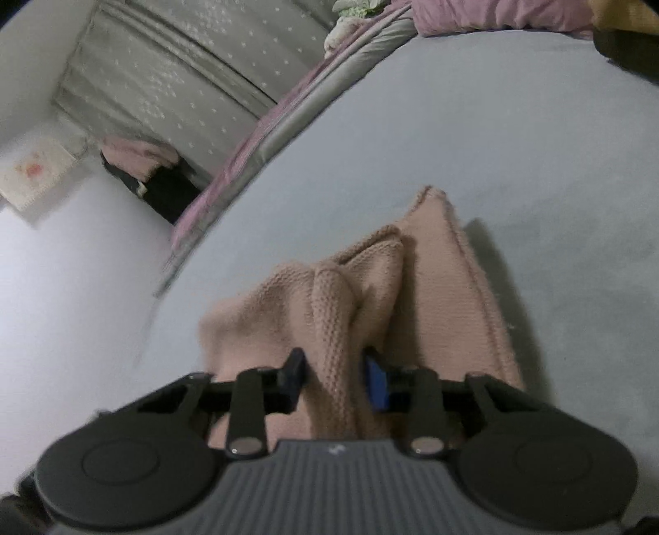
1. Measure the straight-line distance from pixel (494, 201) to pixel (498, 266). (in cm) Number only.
6.5
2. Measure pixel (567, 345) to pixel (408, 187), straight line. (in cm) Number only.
23.9
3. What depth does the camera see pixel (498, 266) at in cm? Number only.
19.0
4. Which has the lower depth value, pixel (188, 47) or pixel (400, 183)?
pixel (400, 183)
